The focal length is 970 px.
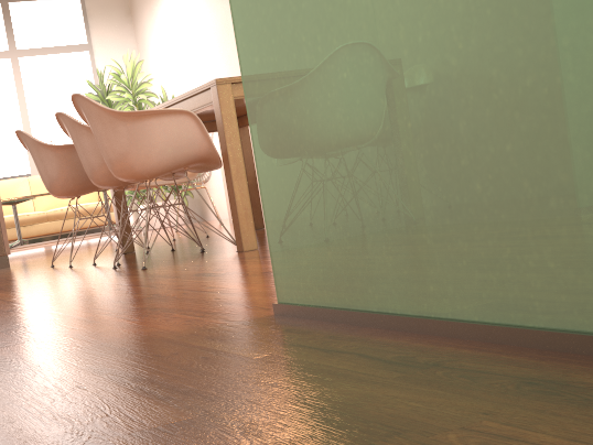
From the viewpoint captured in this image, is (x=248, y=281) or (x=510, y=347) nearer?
(x=510, y=347)

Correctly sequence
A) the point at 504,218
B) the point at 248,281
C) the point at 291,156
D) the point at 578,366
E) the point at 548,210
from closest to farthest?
the point at 578,366 → the point at 548,210 → the point at 504,218 → the point at 291,156 → the point at 248,281

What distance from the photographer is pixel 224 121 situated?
4.51 metres

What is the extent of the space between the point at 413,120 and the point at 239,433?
642 millimetres

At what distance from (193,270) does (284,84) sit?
2.03 metres

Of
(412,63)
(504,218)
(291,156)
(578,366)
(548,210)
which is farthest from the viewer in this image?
(291,156)

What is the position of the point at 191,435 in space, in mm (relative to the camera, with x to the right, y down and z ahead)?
(-128, 258, 1164)

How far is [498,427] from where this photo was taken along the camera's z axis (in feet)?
3.28

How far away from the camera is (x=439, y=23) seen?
1464 mm

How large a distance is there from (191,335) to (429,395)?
3.05ft

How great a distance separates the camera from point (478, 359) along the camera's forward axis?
53.2 inches

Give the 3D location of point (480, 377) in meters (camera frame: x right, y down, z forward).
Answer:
(0.23, 0.20, 1.24)

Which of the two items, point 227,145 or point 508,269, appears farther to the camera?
point 227,145

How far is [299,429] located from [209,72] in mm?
8094

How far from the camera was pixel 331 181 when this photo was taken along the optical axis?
6.02 feet

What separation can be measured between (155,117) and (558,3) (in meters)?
3.36

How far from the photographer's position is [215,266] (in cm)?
393

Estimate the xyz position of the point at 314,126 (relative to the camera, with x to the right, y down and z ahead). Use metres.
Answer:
(0.03, -0.18, 1.86)

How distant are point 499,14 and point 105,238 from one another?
32.7 ft

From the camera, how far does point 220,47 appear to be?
28.5 feet

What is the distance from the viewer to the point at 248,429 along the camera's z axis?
1.15 meters

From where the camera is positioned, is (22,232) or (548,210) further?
(22,232)

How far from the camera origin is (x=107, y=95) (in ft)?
40.0
